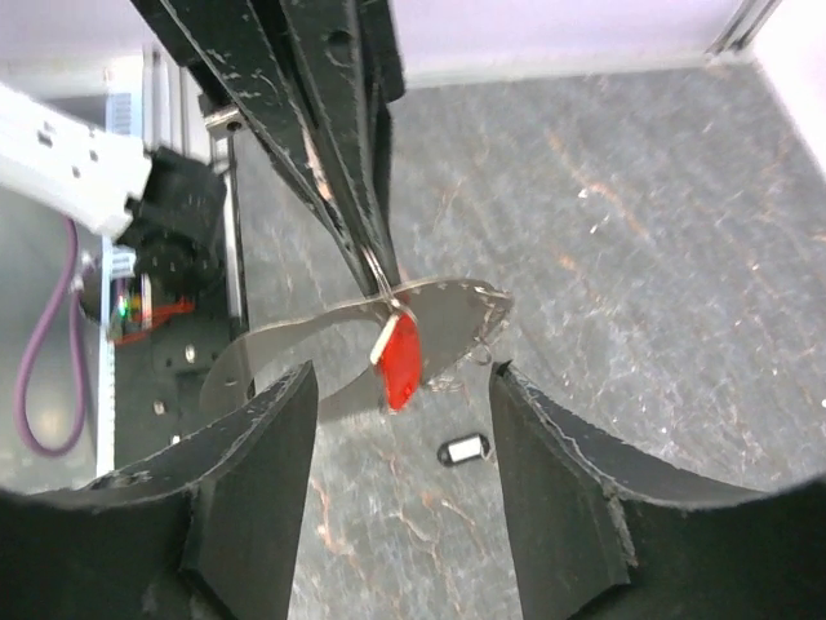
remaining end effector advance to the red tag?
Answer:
I'd say 2.8 cm.
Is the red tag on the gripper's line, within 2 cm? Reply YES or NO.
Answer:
NO.
